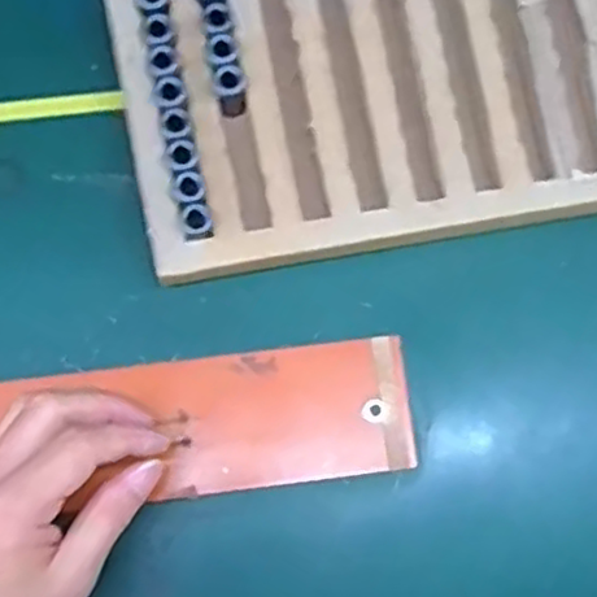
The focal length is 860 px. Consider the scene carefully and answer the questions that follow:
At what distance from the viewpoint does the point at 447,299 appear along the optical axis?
18.65 inches

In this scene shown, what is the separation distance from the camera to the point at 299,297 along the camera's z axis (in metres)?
0.471

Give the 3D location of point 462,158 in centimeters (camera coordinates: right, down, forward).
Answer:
(8.8, -7.3, 47.4)

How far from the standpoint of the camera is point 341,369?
459 millimetres

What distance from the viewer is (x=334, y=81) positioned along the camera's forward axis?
48.0 cm

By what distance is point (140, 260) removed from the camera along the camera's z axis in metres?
0.466

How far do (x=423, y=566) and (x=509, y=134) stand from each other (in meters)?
0.237

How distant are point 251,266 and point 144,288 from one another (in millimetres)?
59

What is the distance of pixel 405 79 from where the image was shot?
0.482m

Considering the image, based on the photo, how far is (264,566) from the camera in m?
0.440

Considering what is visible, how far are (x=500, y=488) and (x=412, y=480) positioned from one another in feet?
0.167

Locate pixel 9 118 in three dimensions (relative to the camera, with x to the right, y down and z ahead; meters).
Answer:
(-0.159, -0.097, 0.488)

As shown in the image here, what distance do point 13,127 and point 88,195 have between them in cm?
5.7

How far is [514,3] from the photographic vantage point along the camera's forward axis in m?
0.496

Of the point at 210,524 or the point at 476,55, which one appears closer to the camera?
the point at 210,524

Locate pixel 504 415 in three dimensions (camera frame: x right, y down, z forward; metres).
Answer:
(0.114, 0.065, 0.472)

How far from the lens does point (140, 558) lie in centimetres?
43.6

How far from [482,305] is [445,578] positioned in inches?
5.90

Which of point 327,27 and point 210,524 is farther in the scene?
point 327,27

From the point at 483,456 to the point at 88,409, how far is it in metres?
0.213
